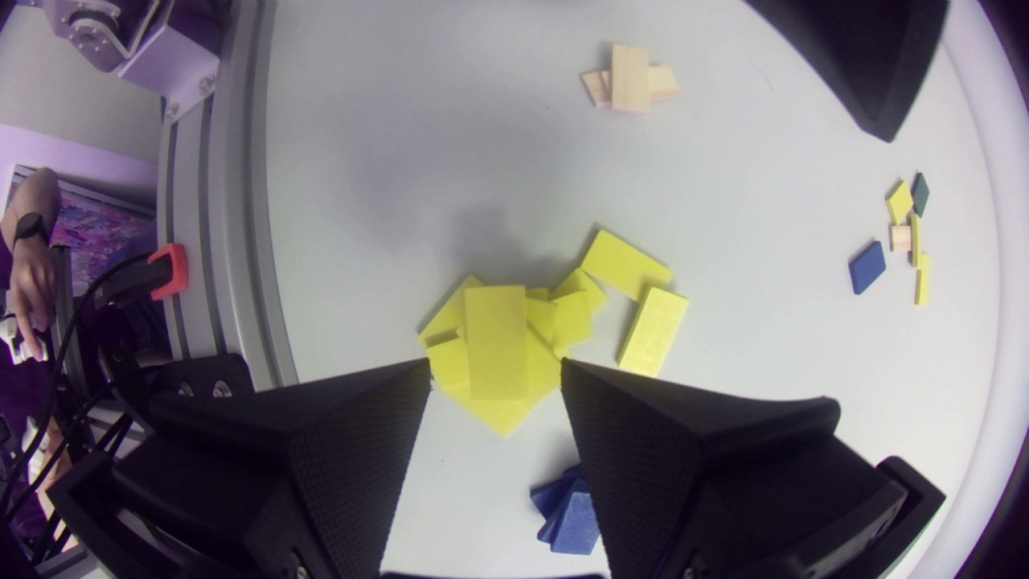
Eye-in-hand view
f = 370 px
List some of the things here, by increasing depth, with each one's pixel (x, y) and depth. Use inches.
1. blue block: [577, 531]; 5.6 in
2. wooden block: [629, 75]; 6.1 in
3. wooden block: [662, 84]; 6.2 in
4. wooden block: [593, 83]; 6.5 in
5. blue block: [547, 498]; 6.6 in

